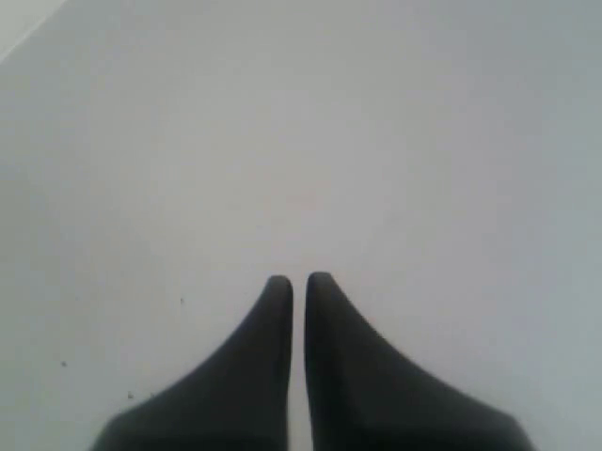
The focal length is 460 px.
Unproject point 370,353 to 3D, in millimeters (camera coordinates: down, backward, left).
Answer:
(25, -78, -12)

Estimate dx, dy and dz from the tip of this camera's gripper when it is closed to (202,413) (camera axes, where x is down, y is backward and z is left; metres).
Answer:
(-0.006, 0.063, 0.013)

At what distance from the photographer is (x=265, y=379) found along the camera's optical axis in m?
0.069

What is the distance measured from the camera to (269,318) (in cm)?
9.1

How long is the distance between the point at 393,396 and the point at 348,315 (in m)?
0.031

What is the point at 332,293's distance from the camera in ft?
0.339

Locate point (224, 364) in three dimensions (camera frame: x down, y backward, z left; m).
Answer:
(0.025, -0.074, 0.012)

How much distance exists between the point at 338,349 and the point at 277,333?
0.012 meters

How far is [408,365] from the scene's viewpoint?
0.075 m

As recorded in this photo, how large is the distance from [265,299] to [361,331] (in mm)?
23

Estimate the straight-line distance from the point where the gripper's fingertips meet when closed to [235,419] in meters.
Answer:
0.065

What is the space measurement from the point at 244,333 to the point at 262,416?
0.093 ft

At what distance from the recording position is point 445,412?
58 mm

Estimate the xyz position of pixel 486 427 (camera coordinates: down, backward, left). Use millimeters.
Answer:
(25, -53, -21)

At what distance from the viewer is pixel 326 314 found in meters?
0.093

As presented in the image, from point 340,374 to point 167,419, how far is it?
1.06 inches

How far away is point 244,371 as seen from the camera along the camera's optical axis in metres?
0.071

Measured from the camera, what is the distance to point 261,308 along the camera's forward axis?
0.312 feet

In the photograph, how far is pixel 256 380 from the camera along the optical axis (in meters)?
0.068
